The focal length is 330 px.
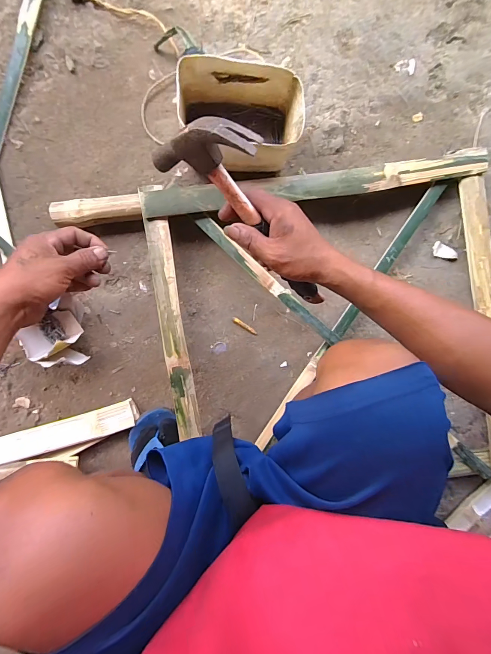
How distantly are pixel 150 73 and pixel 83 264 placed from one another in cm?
45.0

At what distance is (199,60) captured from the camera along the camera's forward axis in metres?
0.48

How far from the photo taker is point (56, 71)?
581 millimetres

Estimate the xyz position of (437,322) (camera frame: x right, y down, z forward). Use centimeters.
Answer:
(19.1, -0.4, 32.7)

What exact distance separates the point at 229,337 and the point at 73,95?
0.52m

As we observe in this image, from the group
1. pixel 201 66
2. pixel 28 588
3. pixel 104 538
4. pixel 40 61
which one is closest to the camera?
pixel 28 588

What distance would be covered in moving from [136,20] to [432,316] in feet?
2.29

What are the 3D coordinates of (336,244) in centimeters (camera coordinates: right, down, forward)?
(17.8, -16.2, 64.4)

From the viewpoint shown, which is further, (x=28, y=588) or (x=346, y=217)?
(x=346, y=217)

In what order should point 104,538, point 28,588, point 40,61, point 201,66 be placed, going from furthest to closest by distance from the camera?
point 40,61, point 201,66, point 104,538, point 28,588

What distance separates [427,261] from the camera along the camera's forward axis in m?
0.65

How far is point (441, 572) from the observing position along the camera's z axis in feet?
0.72

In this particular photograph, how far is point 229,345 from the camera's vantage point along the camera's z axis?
0.64 metres

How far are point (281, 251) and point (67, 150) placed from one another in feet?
1.64

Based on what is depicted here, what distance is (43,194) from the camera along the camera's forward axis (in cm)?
59.5

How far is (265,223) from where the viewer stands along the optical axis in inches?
13.87

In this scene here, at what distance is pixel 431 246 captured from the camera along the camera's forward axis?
645mm

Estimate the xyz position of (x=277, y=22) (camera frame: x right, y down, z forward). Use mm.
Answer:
(59, -554, 598)

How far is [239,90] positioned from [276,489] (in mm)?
602

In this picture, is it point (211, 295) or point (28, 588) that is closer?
point (28, 588)

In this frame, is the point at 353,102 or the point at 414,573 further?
the point at 353,102

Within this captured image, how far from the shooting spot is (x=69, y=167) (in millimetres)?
594

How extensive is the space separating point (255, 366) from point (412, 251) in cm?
38.6
